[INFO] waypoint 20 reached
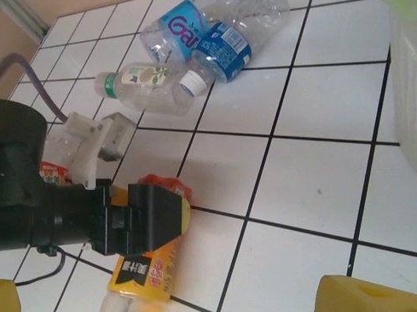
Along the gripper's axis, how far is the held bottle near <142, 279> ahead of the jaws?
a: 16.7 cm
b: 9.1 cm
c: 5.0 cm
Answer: a: 16.7 cm
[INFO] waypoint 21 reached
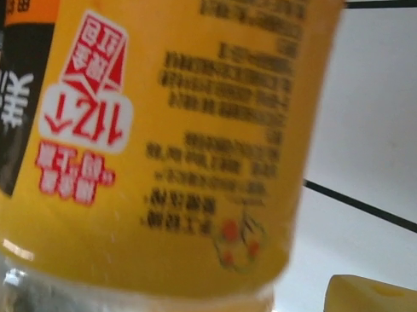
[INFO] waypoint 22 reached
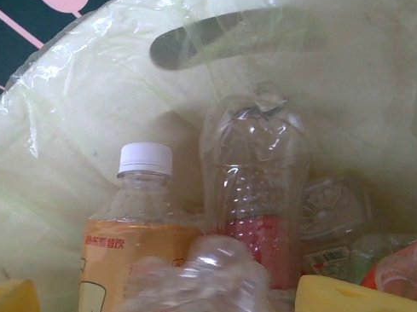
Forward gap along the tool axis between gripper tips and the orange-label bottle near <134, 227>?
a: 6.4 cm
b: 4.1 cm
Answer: a: 6.4 cm
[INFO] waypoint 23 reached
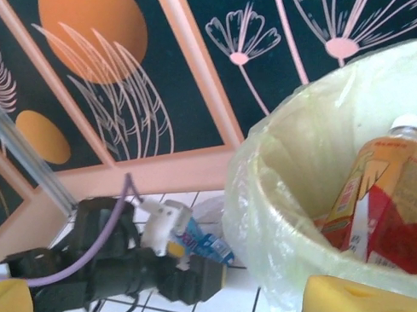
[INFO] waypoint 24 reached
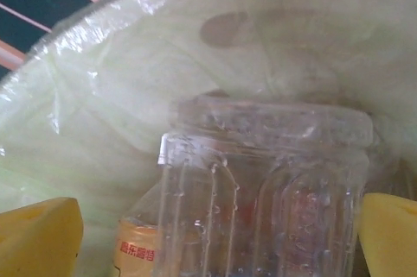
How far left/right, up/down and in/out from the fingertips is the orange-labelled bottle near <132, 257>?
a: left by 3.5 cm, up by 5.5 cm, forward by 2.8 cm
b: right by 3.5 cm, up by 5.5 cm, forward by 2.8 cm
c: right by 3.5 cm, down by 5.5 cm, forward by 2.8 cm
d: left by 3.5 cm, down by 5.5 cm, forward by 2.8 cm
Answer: d: left by 3.5 cm, down by 5.5 cm, forward by 2.8 cm
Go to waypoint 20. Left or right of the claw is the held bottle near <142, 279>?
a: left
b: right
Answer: a: left
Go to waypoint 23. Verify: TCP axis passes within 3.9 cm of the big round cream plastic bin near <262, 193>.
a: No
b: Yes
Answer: a: No
